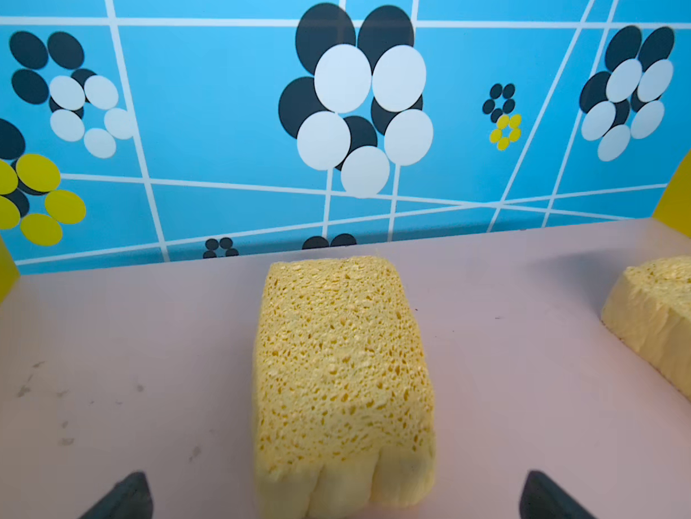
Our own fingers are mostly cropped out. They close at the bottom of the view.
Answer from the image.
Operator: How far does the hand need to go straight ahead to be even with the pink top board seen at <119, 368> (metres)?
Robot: approx. 0.089 metres
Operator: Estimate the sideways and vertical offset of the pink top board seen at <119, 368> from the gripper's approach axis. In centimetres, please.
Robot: left: 10.5 centimetres, down: 3.7 centimetres
